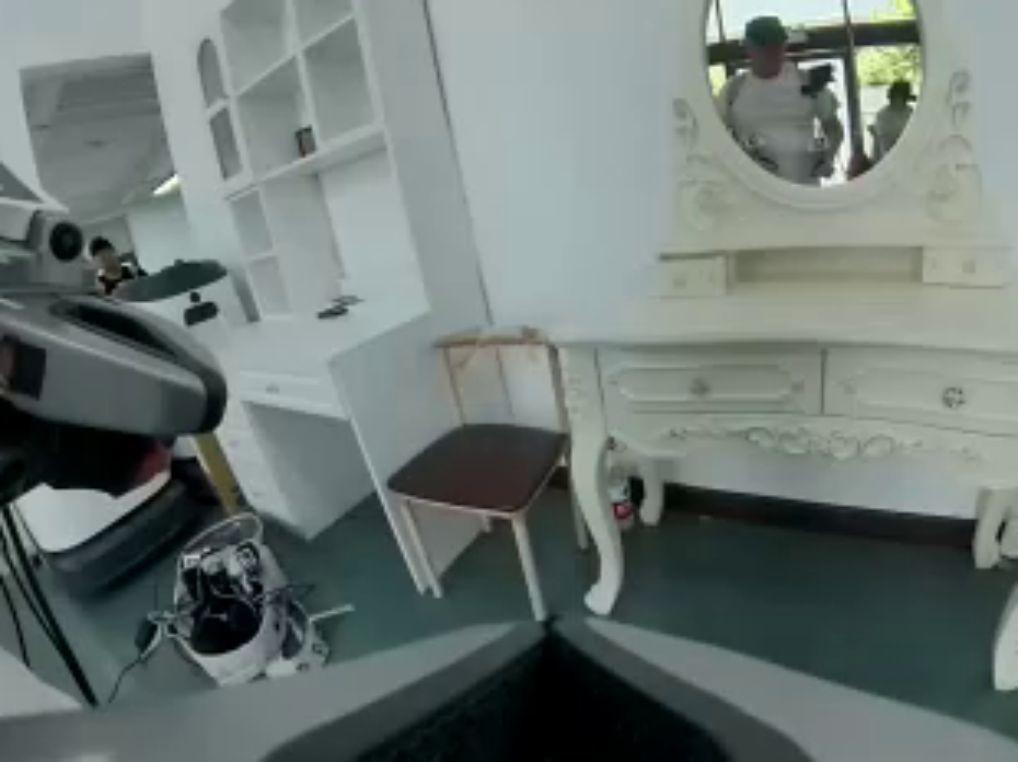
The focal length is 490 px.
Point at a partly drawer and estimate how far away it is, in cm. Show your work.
Location: (645, 379)
Edge pixels: (602, 379), (819, 379)
Apparent size = 819 − 602 = 217 px
Physical size ≈ 37.7 cm
Depth = focal length × physical size ÷ apparent size = 490 × 37.7 ÷ 217 = 85.1 cm
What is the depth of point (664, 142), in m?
1.086
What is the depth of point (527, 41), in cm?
113.1
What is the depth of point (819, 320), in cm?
75.1
